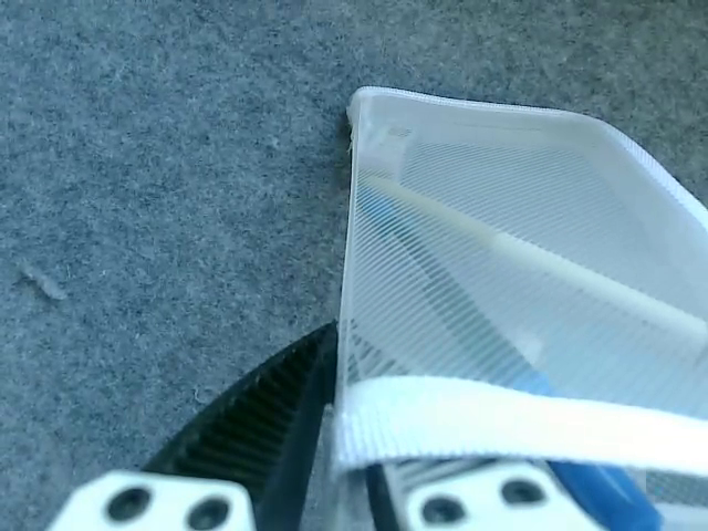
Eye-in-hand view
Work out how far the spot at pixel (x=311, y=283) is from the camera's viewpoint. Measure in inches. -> 9.9
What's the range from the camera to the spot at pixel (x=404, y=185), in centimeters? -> 24.2
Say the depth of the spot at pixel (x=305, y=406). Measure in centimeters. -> 10.7
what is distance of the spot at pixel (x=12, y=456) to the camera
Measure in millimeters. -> 235
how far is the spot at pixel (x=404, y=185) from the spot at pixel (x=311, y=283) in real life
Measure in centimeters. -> 6.7
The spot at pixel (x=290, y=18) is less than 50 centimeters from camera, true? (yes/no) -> yes
